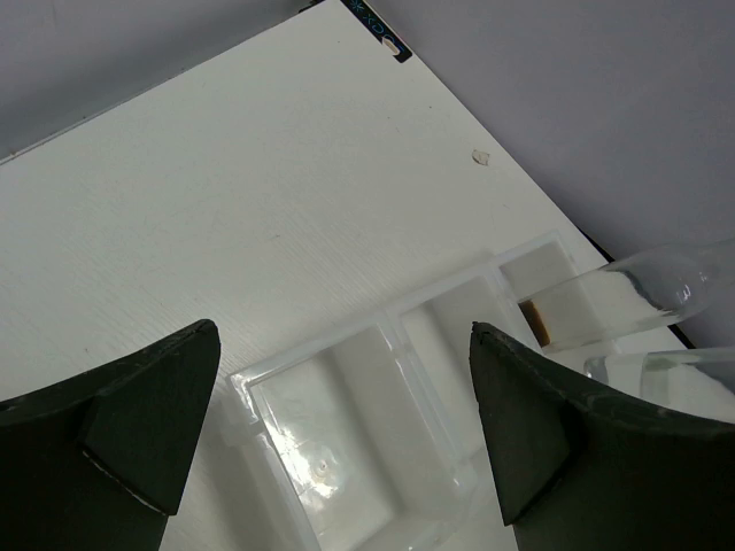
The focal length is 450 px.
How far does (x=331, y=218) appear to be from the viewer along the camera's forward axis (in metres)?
0.428

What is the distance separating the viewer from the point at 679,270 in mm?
309

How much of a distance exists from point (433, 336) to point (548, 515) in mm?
348

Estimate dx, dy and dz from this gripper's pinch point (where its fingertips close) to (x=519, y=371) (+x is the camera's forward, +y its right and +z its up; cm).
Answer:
(-4.7, 4.2, -0.4)

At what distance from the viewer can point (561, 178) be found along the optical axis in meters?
0.613

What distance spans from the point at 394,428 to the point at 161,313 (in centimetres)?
19.2

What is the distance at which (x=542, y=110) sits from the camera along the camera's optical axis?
56.2 cm

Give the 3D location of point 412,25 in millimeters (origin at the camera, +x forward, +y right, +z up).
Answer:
(566, 68, 322)

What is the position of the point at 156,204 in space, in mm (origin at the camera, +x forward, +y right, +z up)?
(355, -160, 59)

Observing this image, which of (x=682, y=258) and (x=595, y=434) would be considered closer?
(x=595, y=434)

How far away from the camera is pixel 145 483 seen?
0.099 meters

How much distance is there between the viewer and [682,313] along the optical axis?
319mm

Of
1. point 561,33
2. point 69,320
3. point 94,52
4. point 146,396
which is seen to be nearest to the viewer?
point 146,396

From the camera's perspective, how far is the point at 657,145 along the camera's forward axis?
0.528 meters

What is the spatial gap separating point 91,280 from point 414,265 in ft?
0.923

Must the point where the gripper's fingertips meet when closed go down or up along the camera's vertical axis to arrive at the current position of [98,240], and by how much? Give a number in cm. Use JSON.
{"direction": "up", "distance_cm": 4.6}

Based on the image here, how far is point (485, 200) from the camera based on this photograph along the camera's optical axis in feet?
1.777

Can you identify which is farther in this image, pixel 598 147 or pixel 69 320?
pixel 598 147

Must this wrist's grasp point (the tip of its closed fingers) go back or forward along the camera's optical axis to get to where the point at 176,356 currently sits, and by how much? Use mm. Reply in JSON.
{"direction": "back", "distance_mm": 35}

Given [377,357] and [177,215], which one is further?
[177,215]

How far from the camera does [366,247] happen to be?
0.435 metres

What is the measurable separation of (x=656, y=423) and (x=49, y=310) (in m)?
0.340

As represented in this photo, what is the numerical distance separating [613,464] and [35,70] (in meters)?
0.412

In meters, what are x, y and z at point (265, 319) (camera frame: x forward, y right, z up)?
(0.363, -0.075, -0.032)

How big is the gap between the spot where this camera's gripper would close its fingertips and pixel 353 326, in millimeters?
161

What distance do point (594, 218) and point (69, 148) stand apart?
0.625m

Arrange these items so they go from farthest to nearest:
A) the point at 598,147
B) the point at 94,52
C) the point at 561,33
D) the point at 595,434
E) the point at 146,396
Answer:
1. the point at 598,147
2. the point at 561,33
3. the point at 94,52
4. the point at 146,396
5. the point at 595,434
